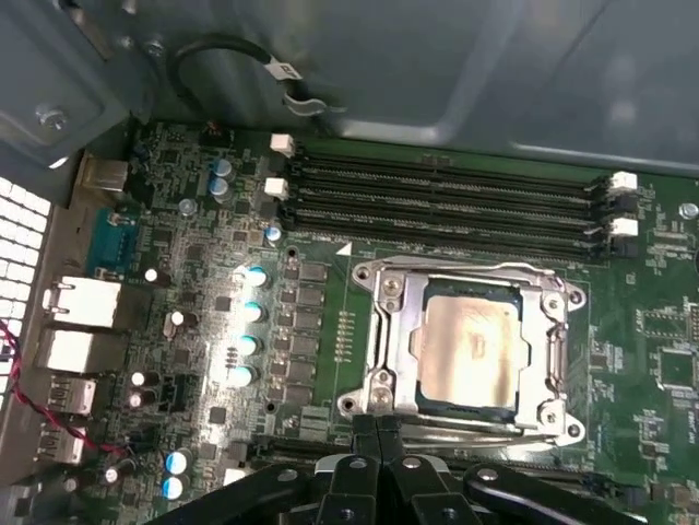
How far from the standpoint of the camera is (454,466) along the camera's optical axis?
17.3 cm

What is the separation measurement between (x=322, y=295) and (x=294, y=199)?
4.3 cm

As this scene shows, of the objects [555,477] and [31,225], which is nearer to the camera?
[31,225]

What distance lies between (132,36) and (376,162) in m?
0.10

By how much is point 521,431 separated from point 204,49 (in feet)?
0.62

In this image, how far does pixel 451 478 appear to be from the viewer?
11.1 centimetres

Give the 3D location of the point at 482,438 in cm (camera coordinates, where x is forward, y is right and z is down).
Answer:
(17.6, 5.5, 7.0)

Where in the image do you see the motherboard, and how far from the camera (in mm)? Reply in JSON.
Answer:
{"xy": [666, 317], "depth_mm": 189}

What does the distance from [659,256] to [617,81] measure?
0.294 ft

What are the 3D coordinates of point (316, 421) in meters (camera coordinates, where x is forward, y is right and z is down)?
(0.179, -0.013, 0.064)

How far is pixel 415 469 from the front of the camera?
11.1 centimetres

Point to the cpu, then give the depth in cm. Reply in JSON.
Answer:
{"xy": [472, 348], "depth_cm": 17.7}

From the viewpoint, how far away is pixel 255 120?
0.651 ft

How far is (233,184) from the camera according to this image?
0.20m

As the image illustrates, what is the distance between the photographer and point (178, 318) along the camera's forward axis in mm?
174

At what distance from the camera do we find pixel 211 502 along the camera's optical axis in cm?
9.2

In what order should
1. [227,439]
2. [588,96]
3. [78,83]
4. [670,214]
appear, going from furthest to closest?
1. [670,214]
2. [227,439]
3. [588,96]
4. [78,83]

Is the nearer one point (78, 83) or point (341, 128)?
point (78, 83)

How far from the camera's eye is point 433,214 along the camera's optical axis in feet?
0.63
